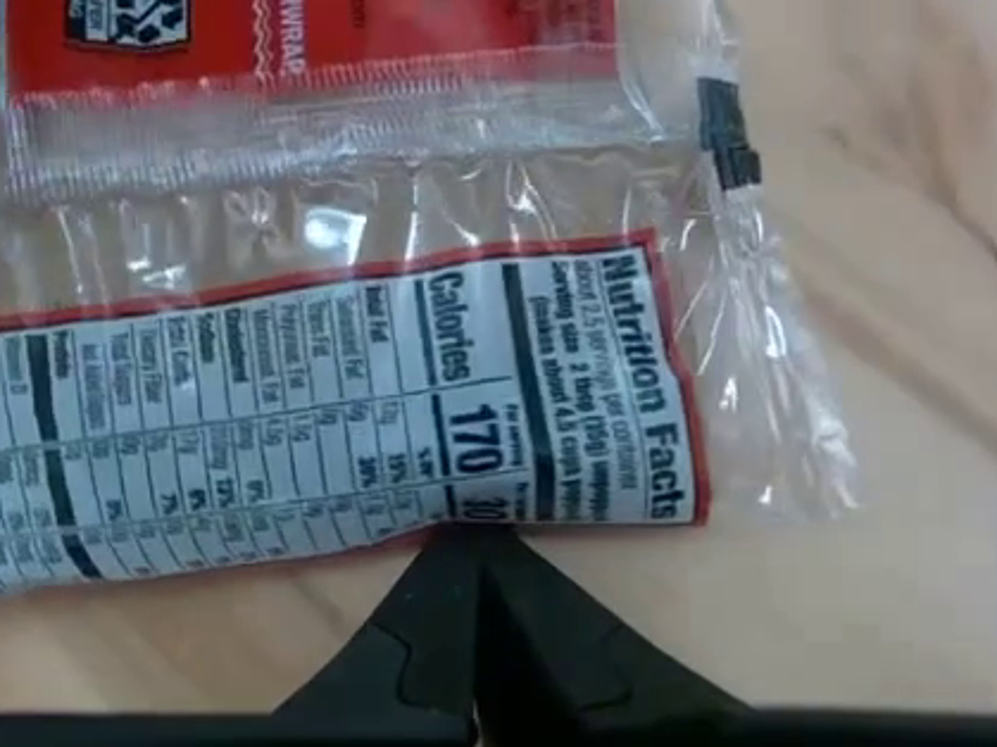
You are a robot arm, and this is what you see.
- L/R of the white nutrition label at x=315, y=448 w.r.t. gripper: left
